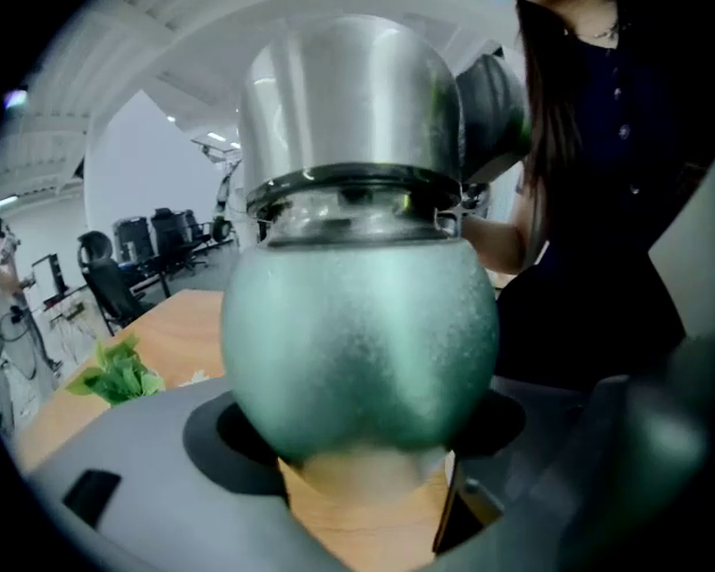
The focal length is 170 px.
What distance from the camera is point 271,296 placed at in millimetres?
40

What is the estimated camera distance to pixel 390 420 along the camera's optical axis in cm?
3.6

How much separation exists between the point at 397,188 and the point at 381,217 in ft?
0.03

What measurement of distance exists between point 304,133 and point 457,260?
0.06 m

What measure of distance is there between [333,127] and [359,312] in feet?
0.16

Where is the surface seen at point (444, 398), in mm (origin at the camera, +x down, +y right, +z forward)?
(30, 23, 38)

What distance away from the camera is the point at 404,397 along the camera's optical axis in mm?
37

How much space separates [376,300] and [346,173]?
3.5 centimetres

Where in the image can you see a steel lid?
(349, 97)

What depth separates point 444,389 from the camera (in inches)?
1.49

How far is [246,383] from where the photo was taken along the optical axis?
0.134 feet

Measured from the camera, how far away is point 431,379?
0.123 feet

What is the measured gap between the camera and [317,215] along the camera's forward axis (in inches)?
1.96

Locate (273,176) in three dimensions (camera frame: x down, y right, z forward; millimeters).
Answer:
(-33, -25, 44)

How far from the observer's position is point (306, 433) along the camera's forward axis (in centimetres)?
3.8
